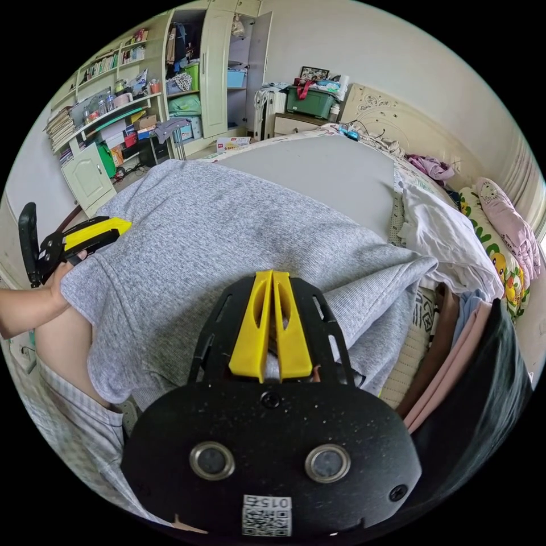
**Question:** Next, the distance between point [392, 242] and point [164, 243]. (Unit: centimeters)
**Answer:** 39.8

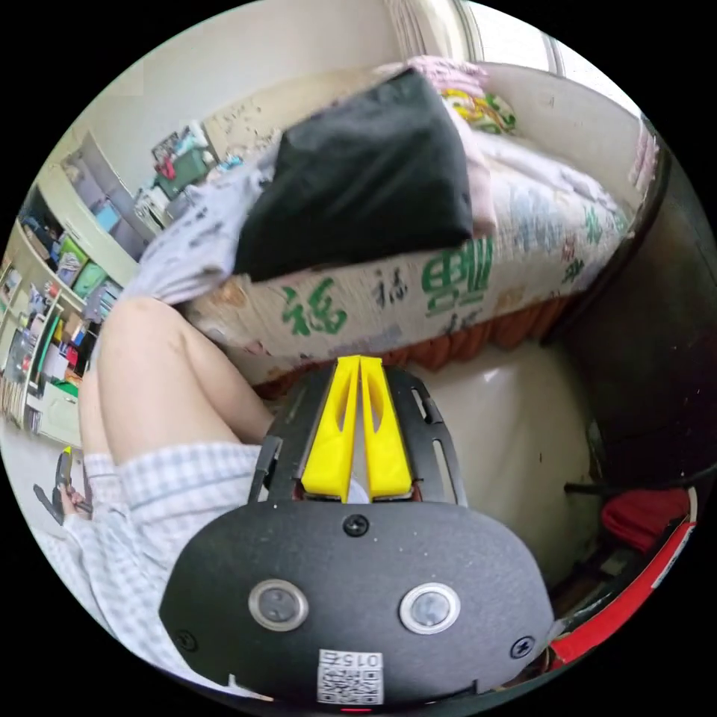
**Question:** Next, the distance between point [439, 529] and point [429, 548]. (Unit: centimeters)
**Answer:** 0.6

